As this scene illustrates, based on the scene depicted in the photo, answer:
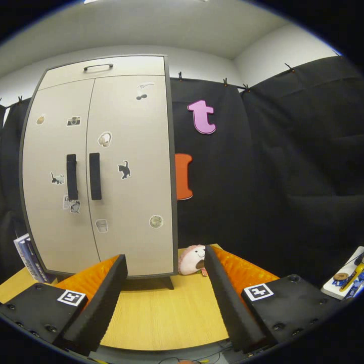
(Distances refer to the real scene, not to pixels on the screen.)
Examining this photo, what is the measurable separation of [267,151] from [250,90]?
607mm

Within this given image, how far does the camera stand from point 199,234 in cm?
104.9

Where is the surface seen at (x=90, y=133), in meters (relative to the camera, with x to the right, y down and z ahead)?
(-0.287, -0.179, 0.432)

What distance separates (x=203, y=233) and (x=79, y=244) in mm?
811

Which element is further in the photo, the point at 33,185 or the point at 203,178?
the point at 203,178

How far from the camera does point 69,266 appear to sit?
0.412 metres

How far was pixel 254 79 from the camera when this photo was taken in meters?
1.117

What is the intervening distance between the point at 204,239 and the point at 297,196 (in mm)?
729

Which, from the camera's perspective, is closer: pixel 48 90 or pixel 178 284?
pixel 48 90

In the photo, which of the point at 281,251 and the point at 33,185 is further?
the point at 281,251

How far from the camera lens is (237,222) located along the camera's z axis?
44.71 inches

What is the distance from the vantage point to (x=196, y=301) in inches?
19.46

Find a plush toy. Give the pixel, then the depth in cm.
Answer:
[193,259], 67.0 cm

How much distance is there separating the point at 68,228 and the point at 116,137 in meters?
0.383

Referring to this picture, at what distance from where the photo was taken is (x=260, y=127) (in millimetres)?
1056

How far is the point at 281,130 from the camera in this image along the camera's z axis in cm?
91.2

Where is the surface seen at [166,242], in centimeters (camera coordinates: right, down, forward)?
(-4.9, 23.6, 52.4)

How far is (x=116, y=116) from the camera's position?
44.9 cm
